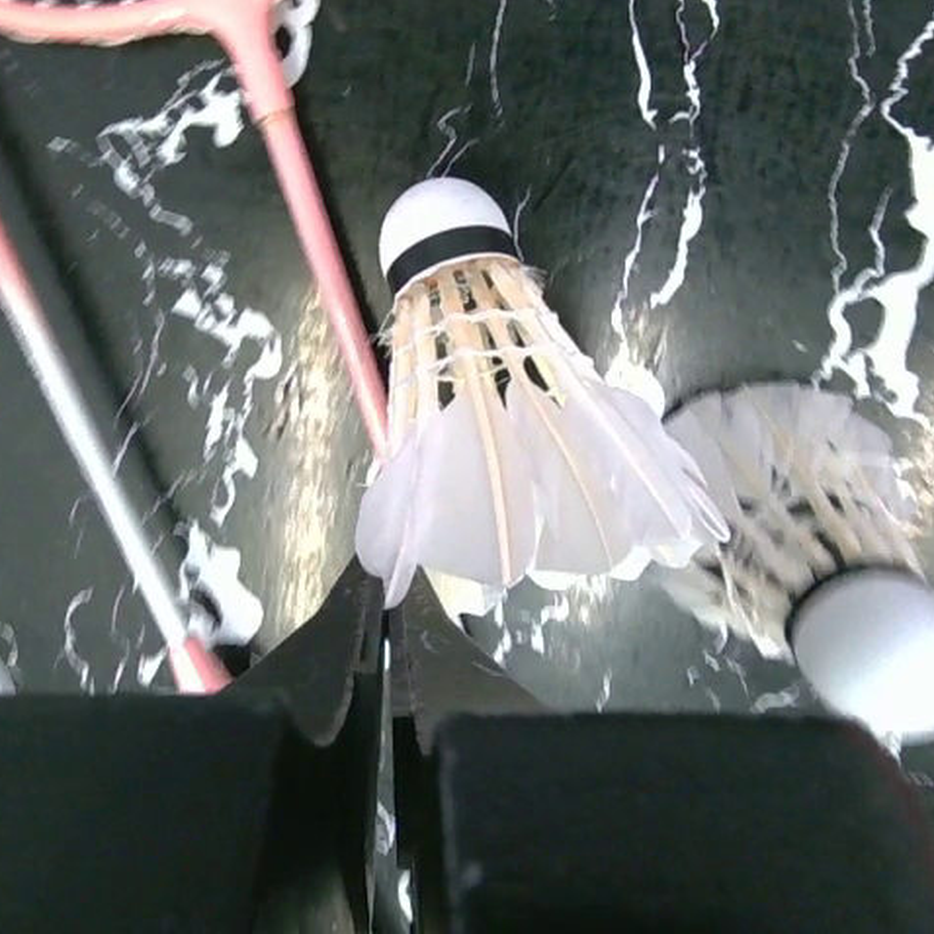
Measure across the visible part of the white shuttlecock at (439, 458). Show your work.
Real span ≈ 4.9 cm
Opposite edges: (357, 521), (580, 352)
Span in pixels = √((580 − 357)² + (521 − 352)²) = 280 px
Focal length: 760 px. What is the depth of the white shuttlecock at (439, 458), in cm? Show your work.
Distance from the camera = focal length × real span / span in pixels = 760 × 4.9 / 280 = 13.3 cm
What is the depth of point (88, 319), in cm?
20.1
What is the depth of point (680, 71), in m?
0.166
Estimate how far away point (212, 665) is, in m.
0.218
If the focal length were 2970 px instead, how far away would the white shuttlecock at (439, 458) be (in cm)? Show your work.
Distance from the camera = focal length × real span / span in pixels = 2970 × 4.9 / 280 = 52.0 cm
